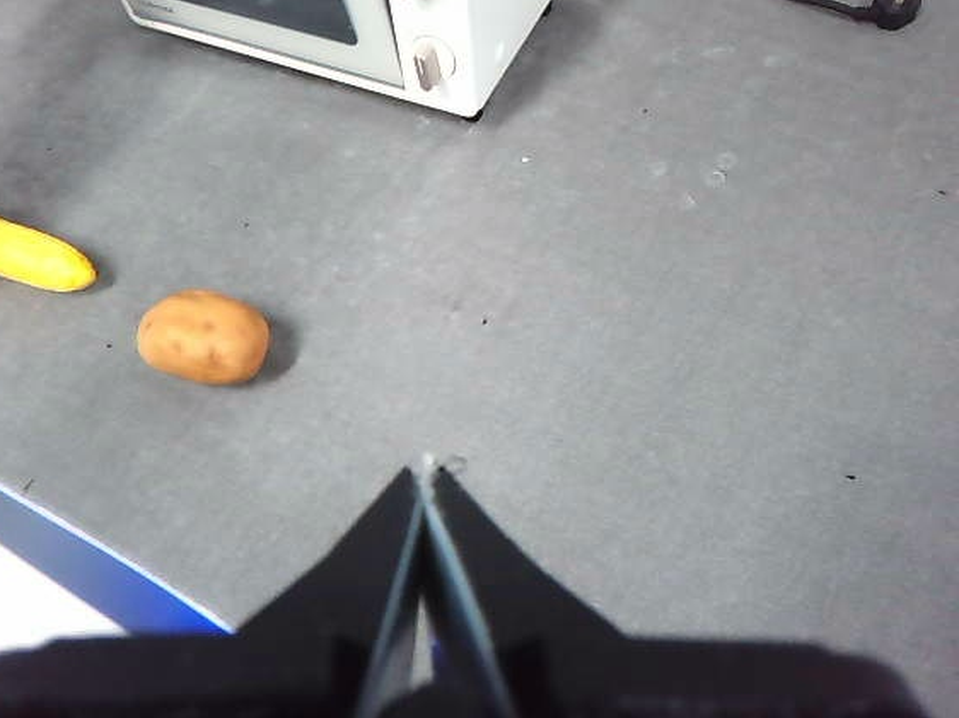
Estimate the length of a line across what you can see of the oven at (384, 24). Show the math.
Real span ≈ 36.8 cm
Edge pixels: (139, 24), (534, 24)
Span in the image = 534 − 139 = 395 px
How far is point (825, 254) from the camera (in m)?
0.544
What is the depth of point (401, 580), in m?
0.096
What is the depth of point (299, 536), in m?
0.484
